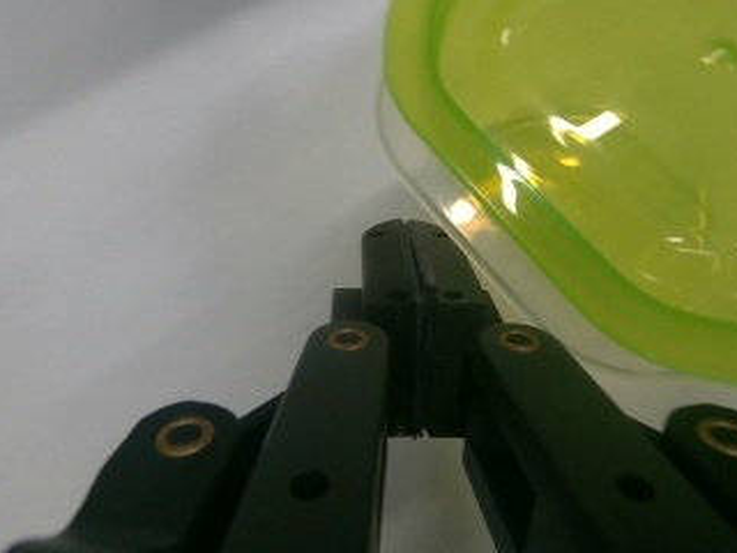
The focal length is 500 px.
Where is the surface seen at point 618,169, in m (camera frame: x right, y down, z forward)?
(0.069, -0.029, 0.136)

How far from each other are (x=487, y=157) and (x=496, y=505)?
8.8cm

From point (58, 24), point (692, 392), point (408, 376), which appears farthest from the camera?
point (58, 24)

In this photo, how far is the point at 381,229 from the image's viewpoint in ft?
0.413

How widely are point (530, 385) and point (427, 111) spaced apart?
0.093m

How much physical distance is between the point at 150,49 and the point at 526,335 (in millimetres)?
142

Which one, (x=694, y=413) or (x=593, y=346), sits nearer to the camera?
(x=694, y=413)

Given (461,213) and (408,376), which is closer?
(408,376)

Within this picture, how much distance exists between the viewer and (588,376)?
0.069 m

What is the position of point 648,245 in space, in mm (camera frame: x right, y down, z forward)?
(71, -8, 126)

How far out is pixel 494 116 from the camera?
0.465ft

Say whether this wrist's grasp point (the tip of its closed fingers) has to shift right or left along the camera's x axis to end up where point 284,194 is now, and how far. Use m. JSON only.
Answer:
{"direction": "left", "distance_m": 0.033}

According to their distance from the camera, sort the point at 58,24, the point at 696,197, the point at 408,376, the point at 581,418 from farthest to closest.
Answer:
the point at 58,24 > the point at 696,197 > the point at 408,376 > the point at 581,418

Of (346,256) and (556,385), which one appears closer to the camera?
(556,385)

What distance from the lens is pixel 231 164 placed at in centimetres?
13.9

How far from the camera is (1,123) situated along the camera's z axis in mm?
143

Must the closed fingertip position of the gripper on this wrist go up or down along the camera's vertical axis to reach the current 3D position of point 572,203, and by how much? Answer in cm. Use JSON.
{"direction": "up", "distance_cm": 2.1}

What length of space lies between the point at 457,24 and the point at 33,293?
0.469 ft

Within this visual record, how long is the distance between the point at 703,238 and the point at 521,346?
8.2cm

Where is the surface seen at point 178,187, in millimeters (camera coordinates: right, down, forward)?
(-52, -24, 137)

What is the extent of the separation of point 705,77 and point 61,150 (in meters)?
0.192

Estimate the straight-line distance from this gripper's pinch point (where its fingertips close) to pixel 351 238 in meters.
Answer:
0.028

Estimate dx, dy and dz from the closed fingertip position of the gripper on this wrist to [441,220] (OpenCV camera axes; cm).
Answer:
(0.8, -1.6, 1.4)

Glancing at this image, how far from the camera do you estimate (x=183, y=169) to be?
0.138 m

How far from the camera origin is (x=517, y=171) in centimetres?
13.1

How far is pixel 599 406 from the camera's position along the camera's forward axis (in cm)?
6.4

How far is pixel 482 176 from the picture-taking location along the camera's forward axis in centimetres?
12.8
